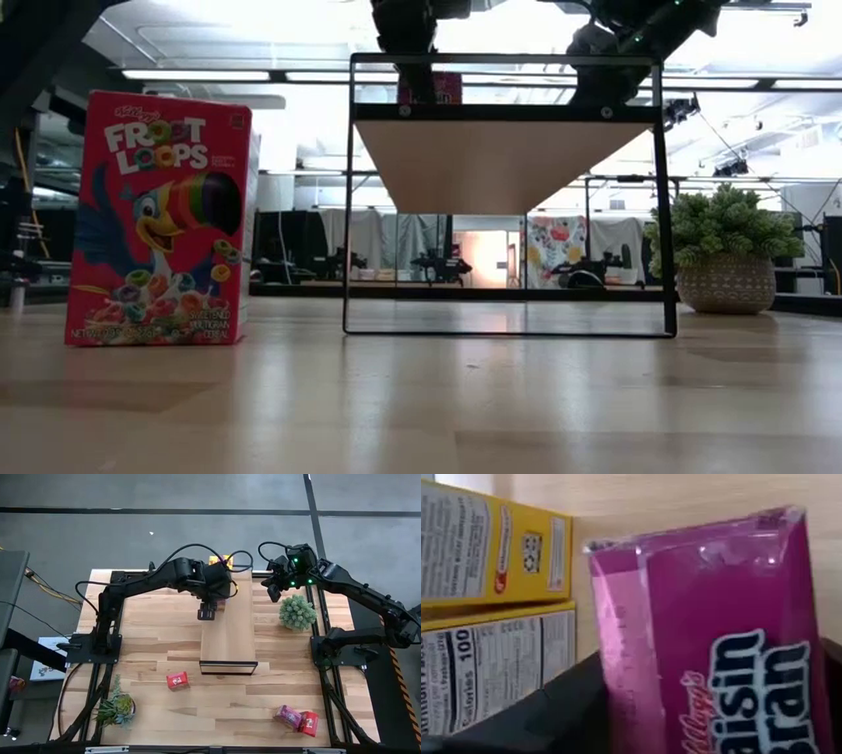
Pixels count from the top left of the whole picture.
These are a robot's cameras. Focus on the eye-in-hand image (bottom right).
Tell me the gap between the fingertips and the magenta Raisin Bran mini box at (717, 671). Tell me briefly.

4 centimetres, roughly.

